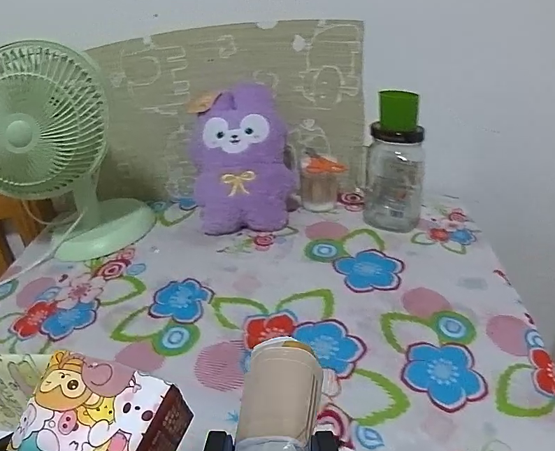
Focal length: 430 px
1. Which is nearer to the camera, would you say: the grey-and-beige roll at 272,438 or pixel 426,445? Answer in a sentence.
Out of the grey-and-beige roll at 272,438 and pixel 426,445, closest to the camera is the grey-and-beige roll at 272,438.
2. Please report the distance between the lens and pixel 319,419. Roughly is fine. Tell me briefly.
Pixel 319,419 has a depth from the camera of 314 mm.
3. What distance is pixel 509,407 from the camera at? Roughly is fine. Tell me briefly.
The distance from the camera to pixel 509,407 is 307 mm.
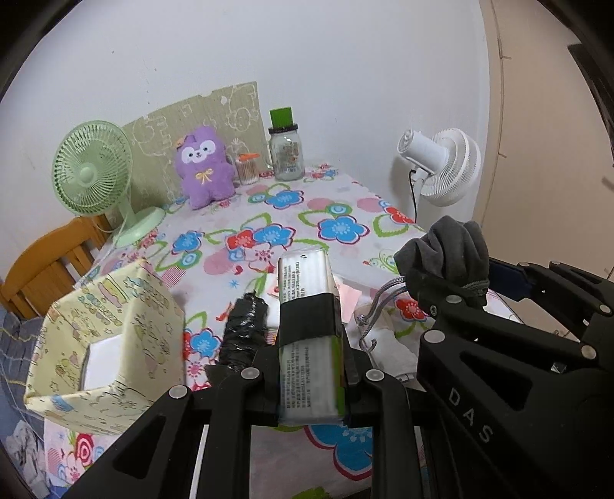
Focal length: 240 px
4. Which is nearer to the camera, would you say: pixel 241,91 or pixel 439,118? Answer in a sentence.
Out of pixel 241,91 and pixel 439,118, closest to the camera is pixel 241,91.
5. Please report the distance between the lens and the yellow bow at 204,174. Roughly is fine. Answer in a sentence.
The yellow bow at 204,174 has a depth from the camera of 493 mm.
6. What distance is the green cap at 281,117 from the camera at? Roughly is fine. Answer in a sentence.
The distance from the camera to the green cap at 281,117 is 470 mm.
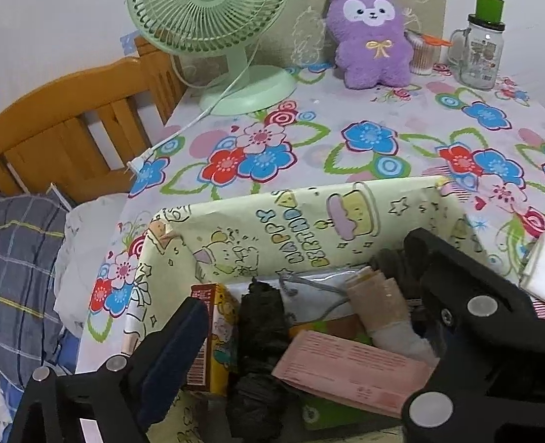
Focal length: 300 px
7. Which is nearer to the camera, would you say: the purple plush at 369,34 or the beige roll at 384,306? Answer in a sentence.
Out of the purple plush at 369,34 and the beige roll at 384,306, closest to the camera is the beige roll.
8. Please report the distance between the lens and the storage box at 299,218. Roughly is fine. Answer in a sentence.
The storage box at 299,218 has a depth from the camera of 194 mm.
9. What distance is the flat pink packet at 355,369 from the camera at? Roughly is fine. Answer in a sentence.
The distance from the camera to the flat pink packet at 355,369 is 152 mm.
